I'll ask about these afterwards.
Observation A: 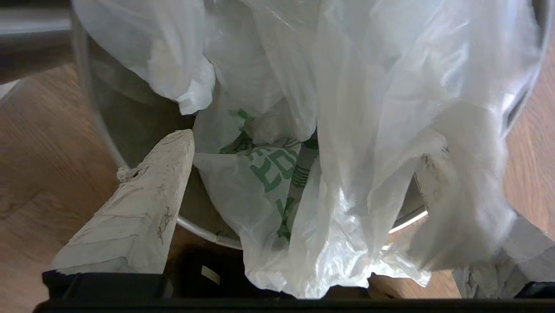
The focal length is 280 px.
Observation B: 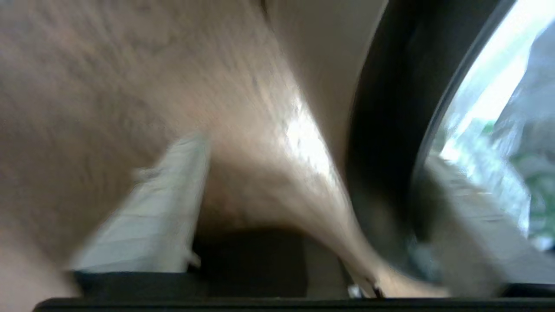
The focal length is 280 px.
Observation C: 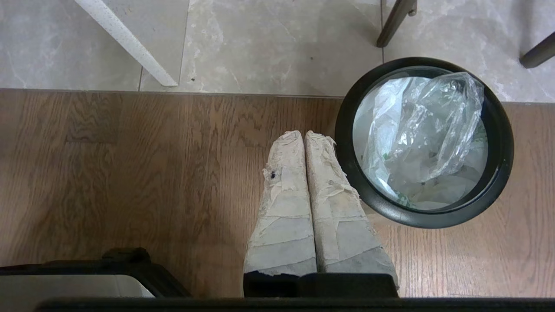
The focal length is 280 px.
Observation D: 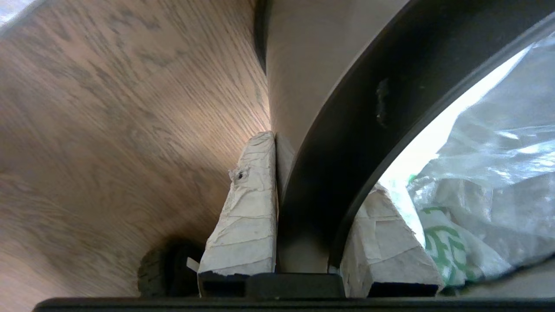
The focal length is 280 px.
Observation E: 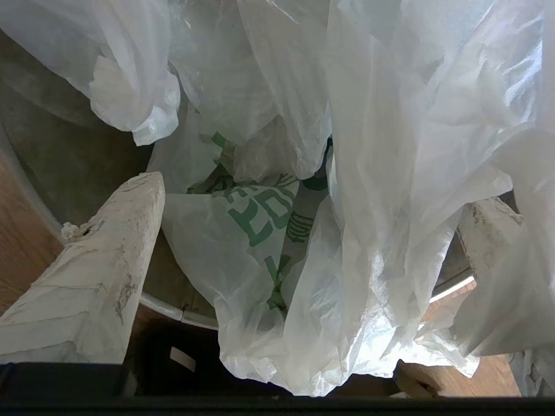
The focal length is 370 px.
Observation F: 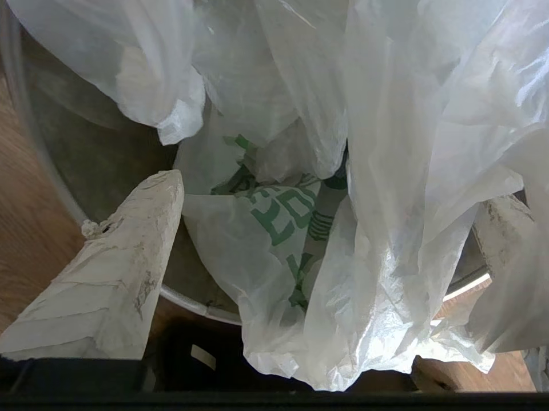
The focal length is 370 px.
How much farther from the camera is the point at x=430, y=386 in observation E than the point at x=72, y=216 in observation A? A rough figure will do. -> 7 in
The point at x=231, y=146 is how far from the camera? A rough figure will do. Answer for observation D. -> about 18 in
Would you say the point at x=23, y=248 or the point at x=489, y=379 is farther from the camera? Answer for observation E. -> the point at x=489, y=379
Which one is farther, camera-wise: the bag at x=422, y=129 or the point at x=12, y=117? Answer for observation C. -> the point at x=12, y=117
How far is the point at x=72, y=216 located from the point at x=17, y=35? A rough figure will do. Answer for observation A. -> about 17 in
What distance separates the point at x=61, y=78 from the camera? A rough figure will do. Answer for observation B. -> about 15 in
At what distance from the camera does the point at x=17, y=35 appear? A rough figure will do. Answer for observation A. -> about 10 in
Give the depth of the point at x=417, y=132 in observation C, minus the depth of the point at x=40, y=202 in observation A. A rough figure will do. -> -7 in
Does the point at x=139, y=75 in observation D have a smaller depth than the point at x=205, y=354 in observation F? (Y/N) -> Y
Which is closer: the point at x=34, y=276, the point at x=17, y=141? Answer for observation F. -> the point at x=17, y=141
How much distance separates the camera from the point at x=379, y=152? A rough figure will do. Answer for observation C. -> about 13 in
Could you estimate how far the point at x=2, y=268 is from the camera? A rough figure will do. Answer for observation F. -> about 22 in
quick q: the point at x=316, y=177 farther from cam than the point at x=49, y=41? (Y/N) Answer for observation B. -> Y
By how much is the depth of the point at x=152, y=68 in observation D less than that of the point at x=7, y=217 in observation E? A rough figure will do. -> 4 in
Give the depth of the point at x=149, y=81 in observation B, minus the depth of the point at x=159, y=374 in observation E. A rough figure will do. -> -5 in
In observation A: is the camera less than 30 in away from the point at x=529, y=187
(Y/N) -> Y
